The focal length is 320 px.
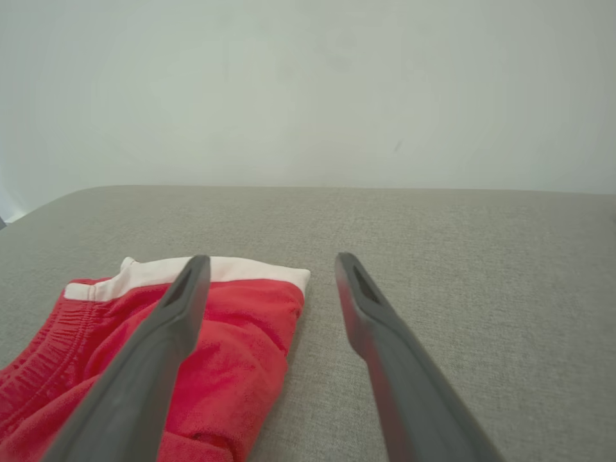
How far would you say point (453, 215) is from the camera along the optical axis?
0.308 metres

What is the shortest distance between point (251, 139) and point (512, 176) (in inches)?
16.21

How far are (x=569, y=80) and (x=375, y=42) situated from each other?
0.240m

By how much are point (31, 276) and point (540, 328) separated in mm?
443

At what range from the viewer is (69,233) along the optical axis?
379 millimetres

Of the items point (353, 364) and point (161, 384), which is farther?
point (353, 364)

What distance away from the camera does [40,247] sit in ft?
1.168

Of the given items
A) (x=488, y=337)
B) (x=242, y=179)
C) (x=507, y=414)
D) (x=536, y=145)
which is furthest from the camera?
(x=242, y=179)

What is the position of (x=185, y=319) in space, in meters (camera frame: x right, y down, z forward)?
(-0.033, 0.023, 0.081)

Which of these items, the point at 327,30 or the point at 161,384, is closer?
the point at 161,384

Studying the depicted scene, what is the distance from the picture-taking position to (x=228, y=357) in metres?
0.154

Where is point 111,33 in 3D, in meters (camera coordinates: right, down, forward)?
(-0.343, -0.347, 0.547)

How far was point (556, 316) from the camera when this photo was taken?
7.69 inches

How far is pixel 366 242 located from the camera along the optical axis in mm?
282

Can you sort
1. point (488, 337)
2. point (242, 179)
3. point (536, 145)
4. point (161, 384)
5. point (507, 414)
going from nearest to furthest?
point (161, 384), point (507, 414), point (488, 337), point (536, 145), point (242, 179)

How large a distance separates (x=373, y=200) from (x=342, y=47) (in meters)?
0.241

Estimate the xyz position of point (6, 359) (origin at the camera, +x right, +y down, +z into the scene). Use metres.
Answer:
(-0.233, 0.098, 0.215)

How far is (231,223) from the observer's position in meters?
0.340

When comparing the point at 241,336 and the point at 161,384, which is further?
the point at 241,336

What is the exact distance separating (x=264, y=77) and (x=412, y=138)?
24.6 centimetres

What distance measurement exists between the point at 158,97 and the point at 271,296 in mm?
550

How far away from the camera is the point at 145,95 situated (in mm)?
589

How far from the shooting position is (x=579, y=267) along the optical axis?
22.9cm
